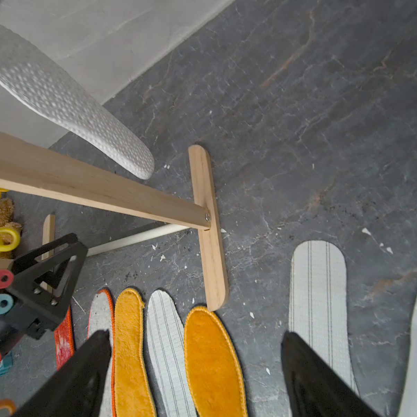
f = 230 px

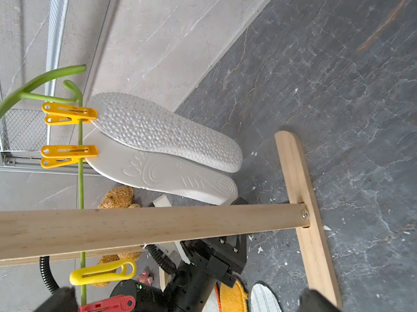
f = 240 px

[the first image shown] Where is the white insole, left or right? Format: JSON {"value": "left"}
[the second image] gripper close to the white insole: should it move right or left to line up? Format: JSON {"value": "left"}
